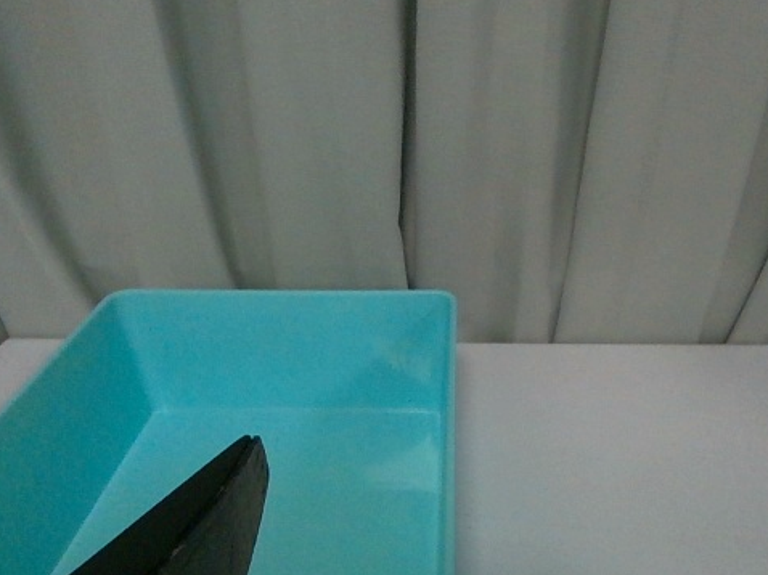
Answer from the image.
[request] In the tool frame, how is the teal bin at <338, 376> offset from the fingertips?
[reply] left: 0.096 m; down: 0.212 m; forward: 0.306 m
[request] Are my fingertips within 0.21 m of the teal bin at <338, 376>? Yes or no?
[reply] no
